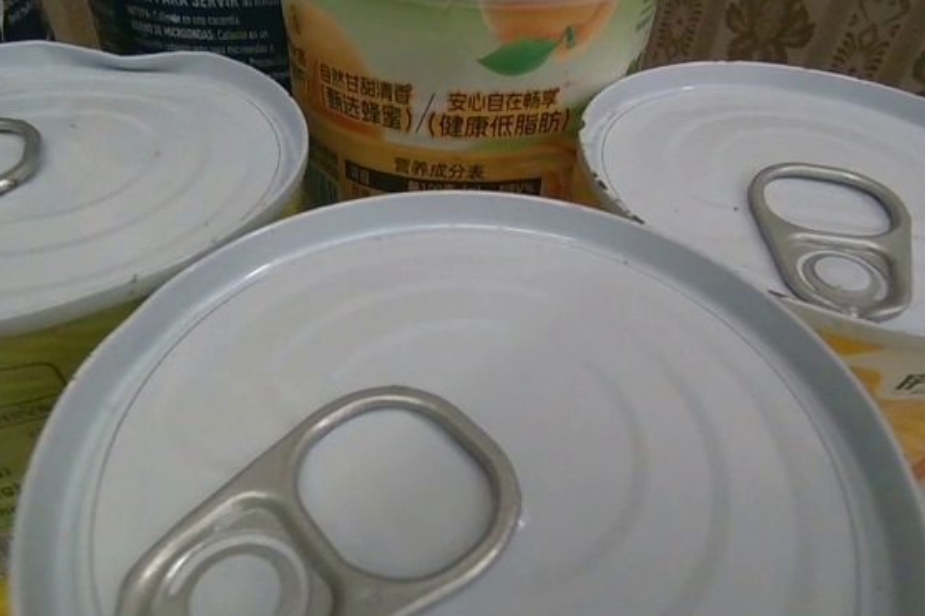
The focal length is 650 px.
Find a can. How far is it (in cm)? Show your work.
Pixel: (575, 419)
Opposite edges: (35, 454), (899, 454)
Apparent size = 899 − 35 = 864 px
True size ≈ 7.5 cm
Distance from the camera = focal length × true size ÷ apparent size = 650 × 7.5 ÷ 864 = 5.6 cm
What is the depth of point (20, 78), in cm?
10.4
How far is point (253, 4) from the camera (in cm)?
14.9
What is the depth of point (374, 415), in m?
0.062
